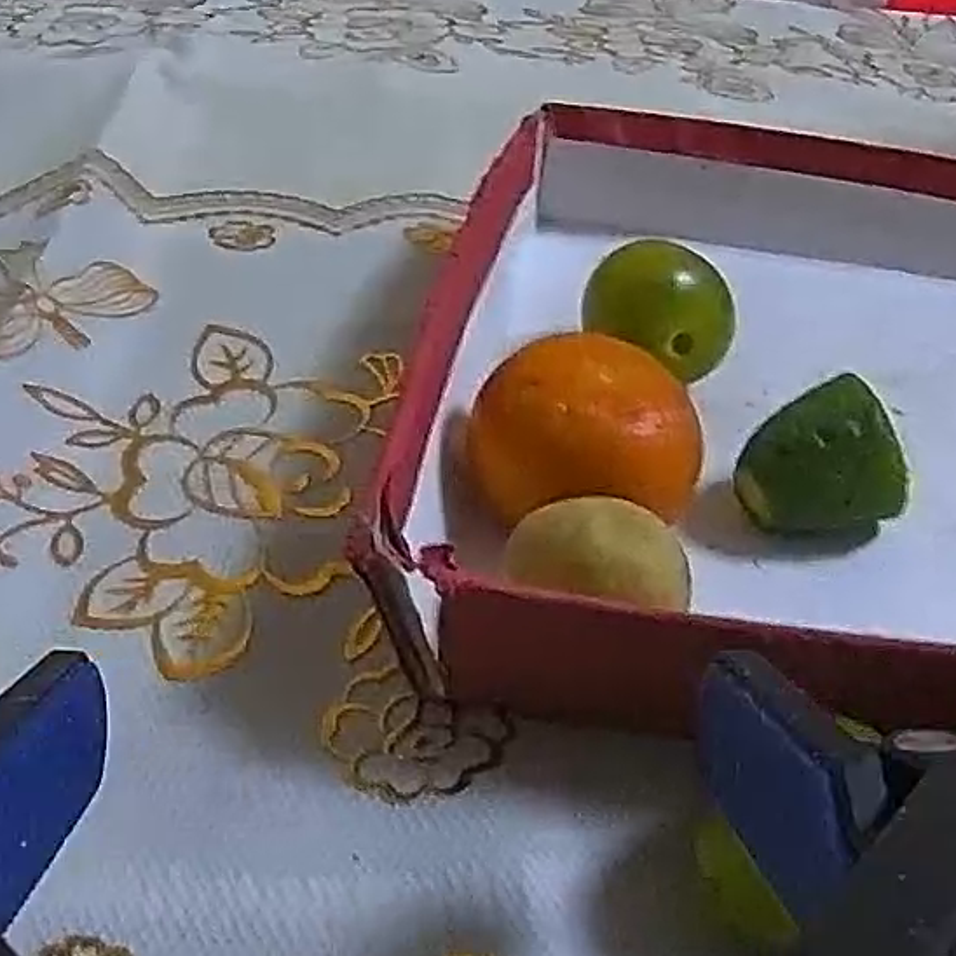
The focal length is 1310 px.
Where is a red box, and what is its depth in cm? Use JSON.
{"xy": [942, 677], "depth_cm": 17.8}
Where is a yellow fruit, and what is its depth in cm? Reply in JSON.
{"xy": [597, 555], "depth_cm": 20.3}
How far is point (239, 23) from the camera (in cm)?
51.5
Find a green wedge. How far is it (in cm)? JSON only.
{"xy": [829, 456], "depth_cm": 23.8}
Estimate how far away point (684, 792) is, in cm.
19.5
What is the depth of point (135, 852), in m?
0.18
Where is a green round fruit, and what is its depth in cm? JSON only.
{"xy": [658, 311], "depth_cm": 27.7}
